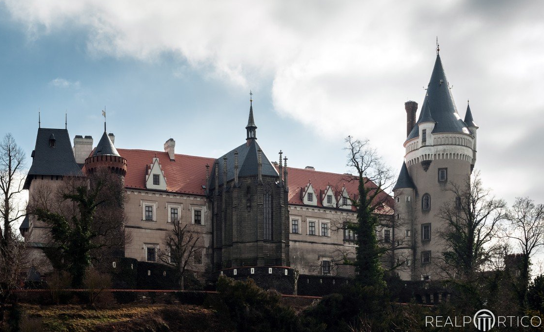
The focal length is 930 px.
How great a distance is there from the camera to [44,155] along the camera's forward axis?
74405mm

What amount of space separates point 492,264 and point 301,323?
19.8 metres

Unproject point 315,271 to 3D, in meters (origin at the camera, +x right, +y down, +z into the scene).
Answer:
(3.74, 9.06, 79.75)

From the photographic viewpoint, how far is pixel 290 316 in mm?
59055

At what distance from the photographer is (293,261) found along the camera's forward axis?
79058 mm

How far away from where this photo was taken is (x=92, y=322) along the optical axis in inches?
2097

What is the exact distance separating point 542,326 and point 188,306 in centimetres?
2622

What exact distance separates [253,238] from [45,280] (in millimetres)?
18968

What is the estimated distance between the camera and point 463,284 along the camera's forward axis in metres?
58.0

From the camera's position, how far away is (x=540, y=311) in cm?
4405

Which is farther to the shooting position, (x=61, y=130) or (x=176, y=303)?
(x=61, y=130)

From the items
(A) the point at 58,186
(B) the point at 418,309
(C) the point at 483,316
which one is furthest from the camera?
(A) the point at 58,186

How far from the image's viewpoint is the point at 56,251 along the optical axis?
61780mm

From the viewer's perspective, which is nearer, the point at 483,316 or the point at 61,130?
the point at 483,316

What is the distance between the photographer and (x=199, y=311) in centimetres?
5886

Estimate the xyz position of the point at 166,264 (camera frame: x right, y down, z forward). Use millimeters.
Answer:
(-7902, 7372, 69353)

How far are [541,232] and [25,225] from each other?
141ft

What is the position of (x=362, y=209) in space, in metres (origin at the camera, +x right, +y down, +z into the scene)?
(6.85, 3.28, 70.26)

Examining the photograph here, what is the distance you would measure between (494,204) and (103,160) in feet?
101

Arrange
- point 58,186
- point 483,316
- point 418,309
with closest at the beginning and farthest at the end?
point 483,316 < point 418,309 < point 58,186

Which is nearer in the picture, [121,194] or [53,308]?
[53,308]

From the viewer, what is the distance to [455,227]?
74.1 meters

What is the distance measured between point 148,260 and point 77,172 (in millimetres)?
9024
